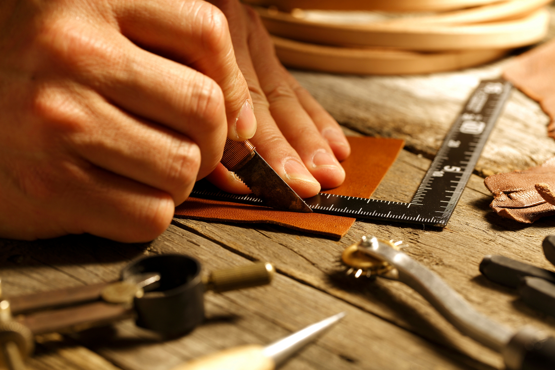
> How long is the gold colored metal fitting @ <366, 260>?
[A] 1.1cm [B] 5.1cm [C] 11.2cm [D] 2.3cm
D
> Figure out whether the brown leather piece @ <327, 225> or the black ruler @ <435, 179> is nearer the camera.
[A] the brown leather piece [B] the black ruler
A
